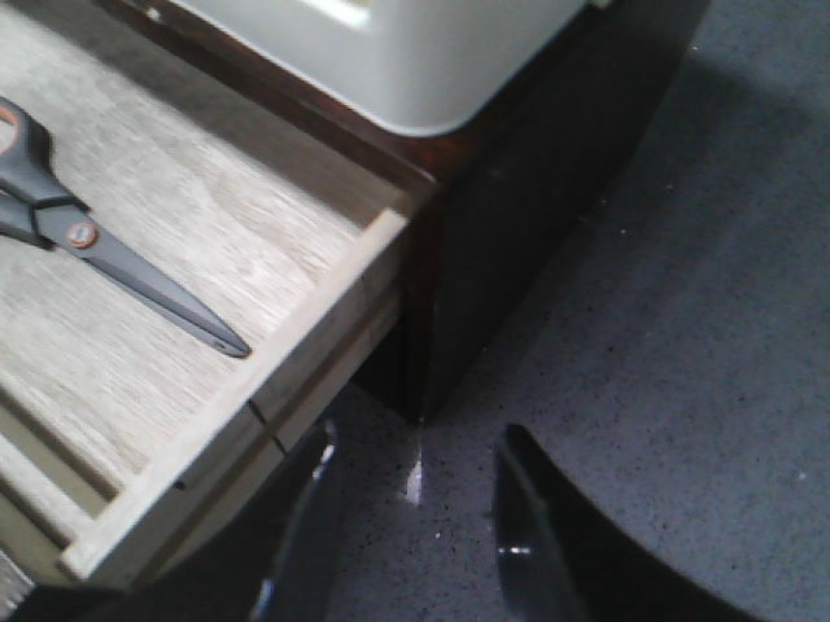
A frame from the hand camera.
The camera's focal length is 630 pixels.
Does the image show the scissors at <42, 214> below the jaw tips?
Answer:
no
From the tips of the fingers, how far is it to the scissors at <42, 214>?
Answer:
208 mm
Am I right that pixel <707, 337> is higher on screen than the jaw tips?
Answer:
yes
